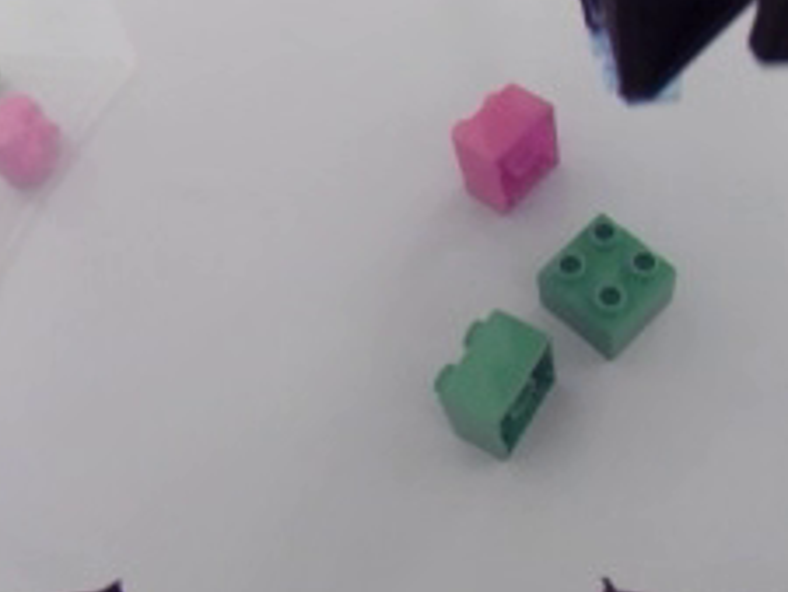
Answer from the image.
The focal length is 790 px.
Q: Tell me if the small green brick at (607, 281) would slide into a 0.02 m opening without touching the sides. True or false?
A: False
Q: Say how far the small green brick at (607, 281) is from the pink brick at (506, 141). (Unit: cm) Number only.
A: 5.8
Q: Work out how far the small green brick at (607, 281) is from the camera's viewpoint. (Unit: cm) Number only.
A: 22.6
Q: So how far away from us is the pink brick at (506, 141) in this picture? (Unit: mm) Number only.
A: 244
